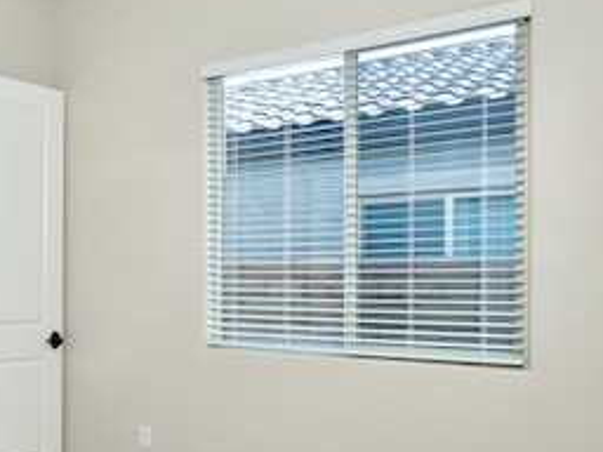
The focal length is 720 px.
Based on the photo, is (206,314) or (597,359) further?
(206,314)

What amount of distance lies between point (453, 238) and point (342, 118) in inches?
28.5

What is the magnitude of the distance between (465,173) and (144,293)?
1.64m

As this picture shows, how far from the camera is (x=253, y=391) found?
11.2ft

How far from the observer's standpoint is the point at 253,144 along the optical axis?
360cm

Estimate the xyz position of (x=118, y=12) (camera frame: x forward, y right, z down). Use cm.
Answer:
(391, -101, -116)

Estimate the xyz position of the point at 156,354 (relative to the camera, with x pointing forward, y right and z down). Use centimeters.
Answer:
(364, -75, 67)

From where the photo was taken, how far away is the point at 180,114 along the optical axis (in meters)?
3.69

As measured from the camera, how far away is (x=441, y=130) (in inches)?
127

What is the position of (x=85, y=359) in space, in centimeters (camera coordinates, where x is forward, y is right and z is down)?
(383, -120, 74)

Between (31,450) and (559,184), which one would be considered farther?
(31,450)

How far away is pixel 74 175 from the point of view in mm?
3944

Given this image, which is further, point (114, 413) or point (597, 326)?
point (114, 413)

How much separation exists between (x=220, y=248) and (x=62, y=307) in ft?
3.37

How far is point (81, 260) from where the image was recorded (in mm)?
3880

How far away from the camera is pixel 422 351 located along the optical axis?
125 inches

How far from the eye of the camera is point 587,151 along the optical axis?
2.97 meters

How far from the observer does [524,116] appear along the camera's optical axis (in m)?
3.09

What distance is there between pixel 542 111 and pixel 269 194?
118cm

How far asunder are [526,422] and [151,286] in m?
1.81

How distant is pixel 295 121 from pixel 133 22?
1.11 m
